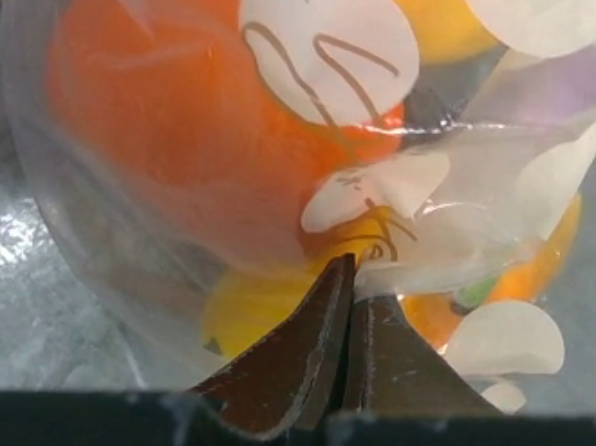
the bag at (336,6) L-R distance from jaws (cm): 0.6 left
the bag at (336,6) along-axis offset from the jaw tips (cm): 4.7
